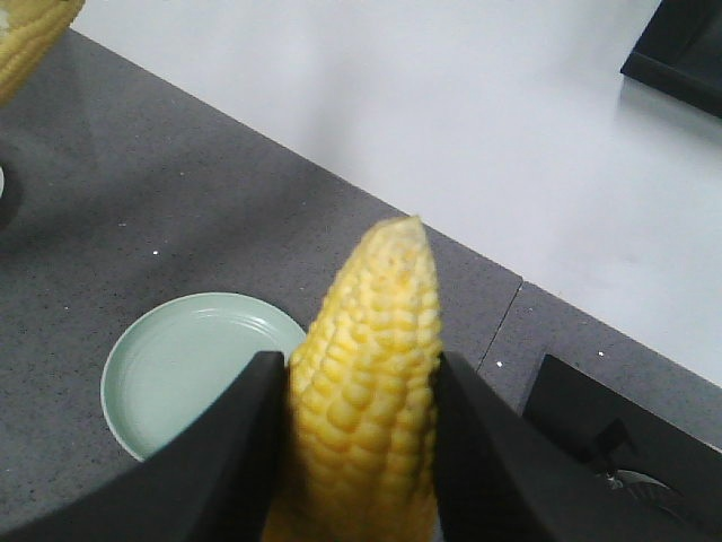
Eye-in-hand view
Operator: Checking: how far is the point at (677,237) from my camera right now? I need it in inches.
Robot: 24.6
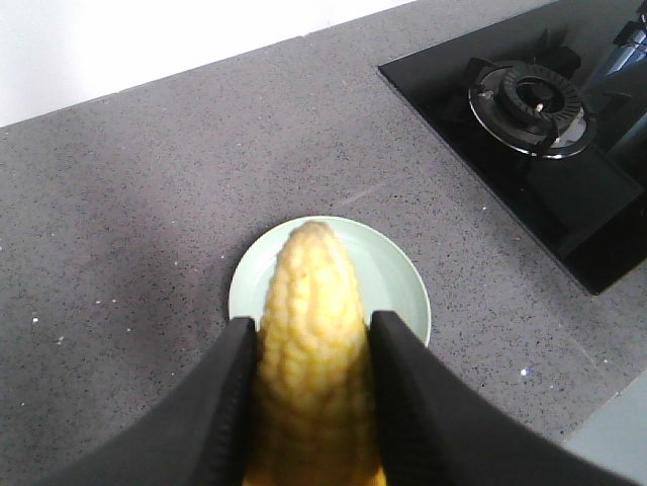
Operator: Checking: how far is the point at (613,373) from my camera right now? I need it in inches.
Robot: 20.1
